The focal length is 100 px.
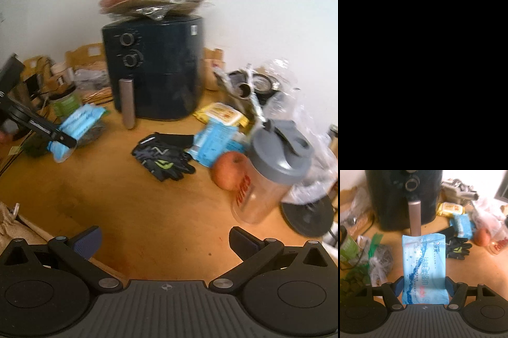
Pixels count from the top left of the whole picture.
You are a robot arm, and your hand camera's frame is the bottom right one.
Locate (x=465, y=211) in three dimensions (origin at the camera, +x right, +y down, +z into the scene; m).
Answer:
(0.207, -0.214, 0.419)

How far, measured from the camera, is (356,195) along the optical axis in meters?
0.309

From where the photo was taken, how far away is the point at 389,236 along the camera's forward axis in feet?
1.075

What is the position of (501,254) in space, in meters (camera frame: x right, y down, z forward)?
(0.357, 0.001, 0.337)

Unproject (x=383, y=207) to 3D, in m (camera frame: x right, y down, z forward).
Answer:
(-0.116, -0.134, 0.234)

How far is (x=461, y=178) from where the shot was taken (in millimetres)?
400

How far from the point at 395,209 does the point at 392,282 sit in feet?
0.679

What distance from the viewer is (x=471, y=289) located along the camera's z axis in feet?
0.251

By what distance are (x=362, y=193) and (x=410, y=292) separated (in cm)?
46.8

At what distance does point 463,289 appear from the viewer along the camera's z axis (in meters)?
0.076

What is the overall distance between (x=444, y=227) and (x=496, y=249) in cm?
23.3

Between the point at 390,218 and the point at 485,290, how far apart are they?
11.79 inches

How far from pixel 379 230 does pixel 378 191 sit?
17.4cm

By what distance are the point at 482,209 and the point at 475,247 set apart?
0.605 ft

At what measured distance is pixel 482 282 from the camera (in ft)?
0.894

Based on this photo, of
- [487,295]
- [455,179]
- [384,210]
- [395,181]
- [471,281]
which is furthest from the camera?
[455,179]

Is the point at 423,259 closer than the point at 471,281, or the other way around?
the point at 423,259

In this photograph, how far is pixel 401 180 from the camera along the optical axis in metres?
0.173

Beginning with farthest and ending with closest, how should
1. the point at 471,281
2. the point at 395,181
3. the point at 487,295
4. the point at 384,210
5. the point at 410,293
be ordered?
the point at 471,281 → the point at 384,210 → the point at 395,181 → the point at 410,293 → the point at 487,295

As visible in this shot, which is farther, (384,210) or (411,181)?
(384,210)

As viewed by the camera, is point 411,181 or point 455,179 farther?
point 455,179

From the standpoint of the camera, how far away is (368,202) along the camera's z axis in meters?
0.345

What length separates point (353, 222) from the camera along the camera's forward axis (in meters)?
0.330
